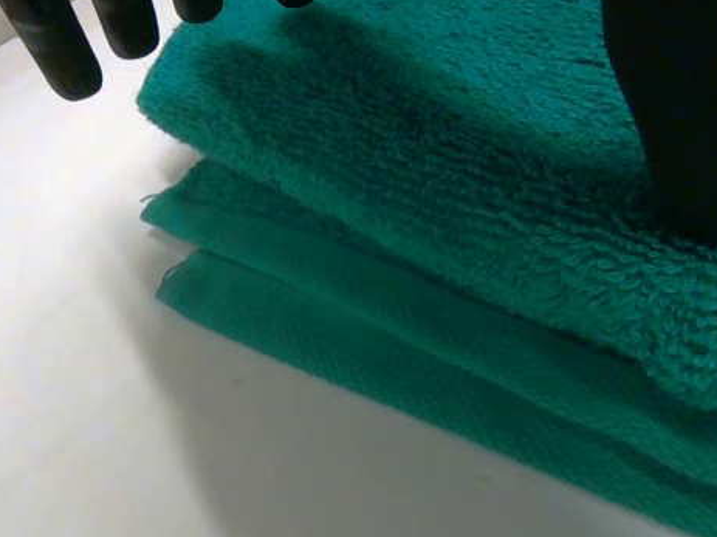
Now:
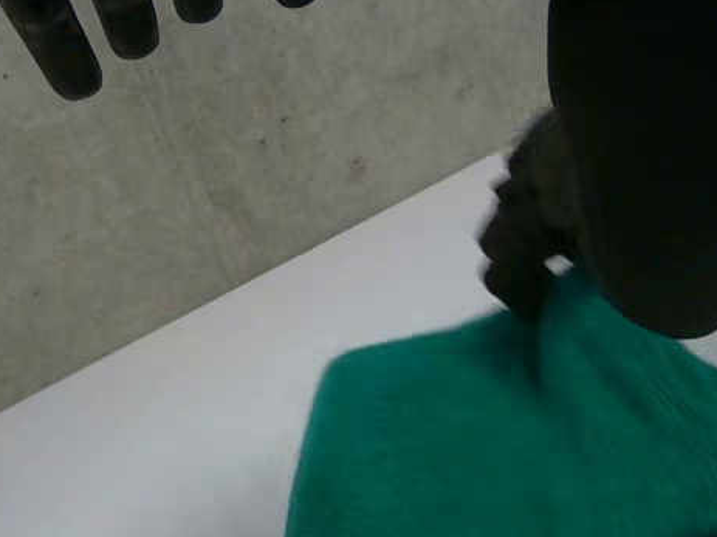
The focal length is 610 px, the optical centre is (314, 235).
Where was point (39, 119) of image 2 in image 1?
out of view
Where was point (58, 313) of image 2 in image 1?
out of view
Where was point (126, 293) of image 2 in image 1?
out of view
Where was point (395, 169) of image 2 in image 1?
out of view
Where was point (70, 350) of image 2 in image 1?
out of view
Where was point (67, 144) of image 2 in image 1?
out of view
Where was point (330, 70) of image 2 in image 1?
out of view
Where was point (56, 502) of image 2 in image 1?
out of view
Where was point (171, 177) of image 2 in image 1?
out of view
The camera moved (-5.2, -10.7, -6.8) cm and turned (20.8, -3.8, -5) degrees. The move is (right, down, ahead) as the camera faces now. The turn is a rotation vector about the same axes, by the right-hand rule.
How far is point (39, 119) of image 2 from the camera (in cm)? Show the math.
In image 1: out of view, so can't triangulate
Estimated depth ~ 63.6 cm
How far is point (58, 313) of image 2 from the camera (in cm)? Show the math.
In image 1: out of view, so can't triangulate
Estimated depth ~ 66.9 cm
